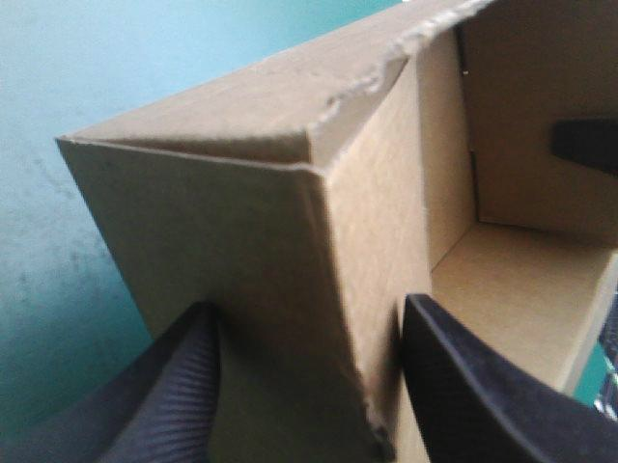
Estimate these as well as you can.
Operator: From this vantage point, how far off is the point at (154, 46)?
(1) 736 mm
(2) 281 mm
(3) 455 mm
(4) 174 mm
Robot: 3
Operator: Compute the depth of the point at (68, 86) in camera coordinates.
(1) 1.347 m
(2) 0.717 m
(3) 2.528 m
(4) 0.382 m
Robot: 4
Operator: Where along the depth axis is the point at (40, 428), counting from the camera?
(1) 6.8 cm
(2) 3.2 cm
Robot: 1
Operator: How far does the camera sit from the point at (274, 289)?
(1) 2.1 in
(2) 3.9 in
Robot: 2
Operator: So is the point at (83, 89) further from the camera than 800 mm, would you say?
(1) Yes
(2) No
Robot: 2
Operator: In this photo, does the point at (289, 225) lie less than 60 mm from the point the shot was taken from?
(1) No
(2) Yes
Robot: 1
